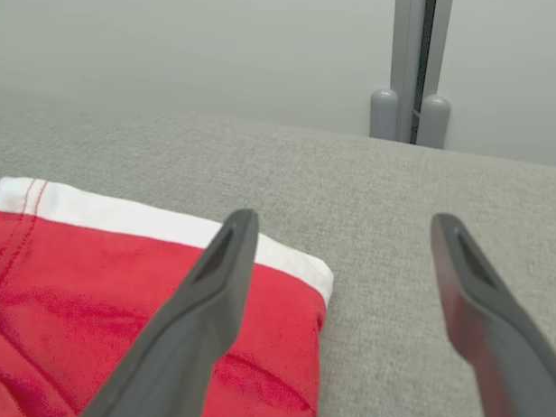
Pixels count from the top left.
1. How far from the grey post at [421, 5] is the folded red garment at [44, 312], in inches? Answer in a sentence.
The estimated distance from the grey post at [421, 5] to the folded red garment at [44, 312] is 19.2 inches.
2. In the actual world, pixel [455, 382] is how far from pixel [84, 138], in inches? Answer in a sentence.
The Euclidean distance from pixel [455, 382] to pixel [84, 138] measures 12.5 inches.
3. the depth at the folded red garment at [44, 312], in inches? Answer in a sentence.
The estimated depth of the folded red garment at [44, 312] from the camera is 7.3 inches.
